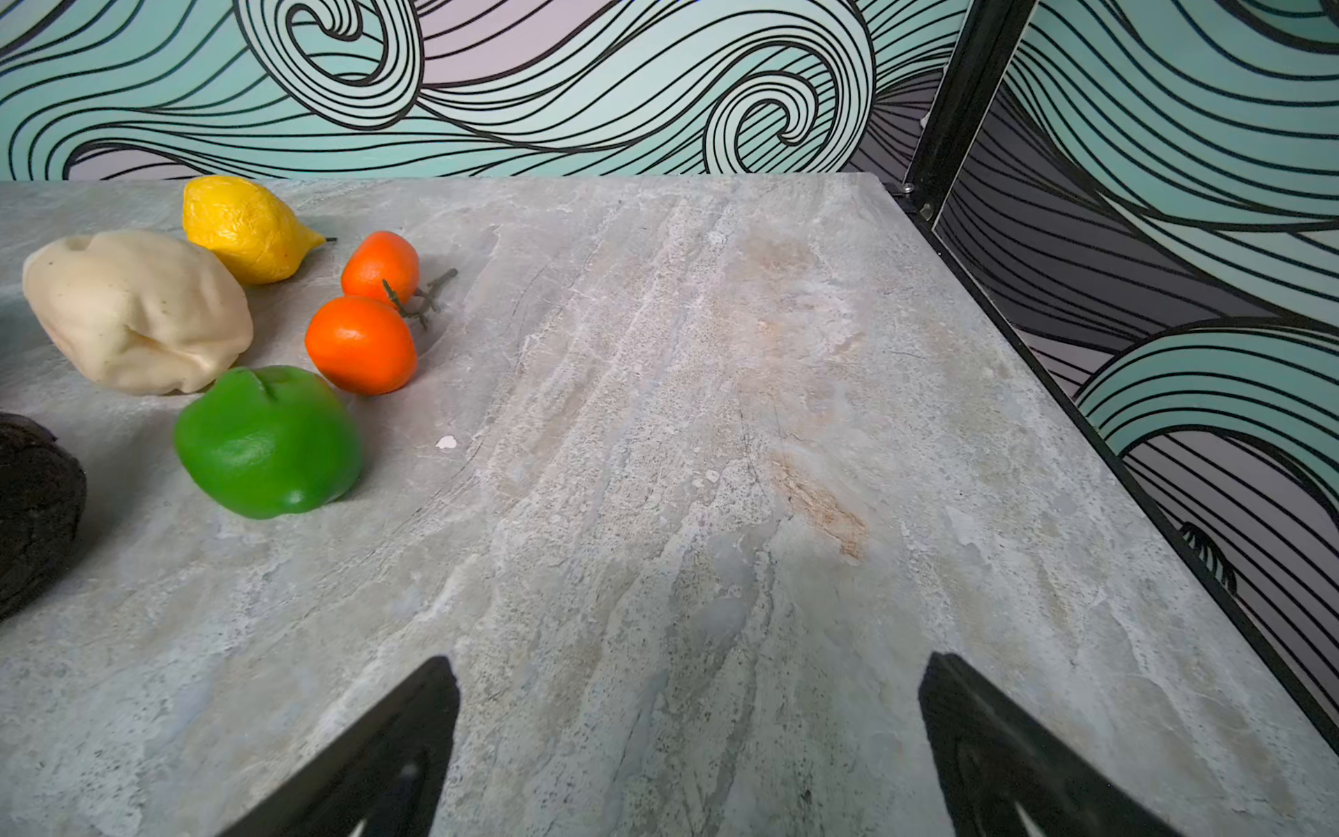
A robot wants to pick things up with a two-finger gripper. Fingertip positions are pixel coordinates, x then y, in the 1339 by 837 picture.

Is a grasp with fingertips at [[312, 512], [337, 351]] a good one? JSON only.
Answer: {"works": false, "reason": "blocked"}

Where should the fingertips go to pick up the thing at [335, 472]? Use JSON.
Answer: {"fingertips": [[186, 526], [378, 402]]}

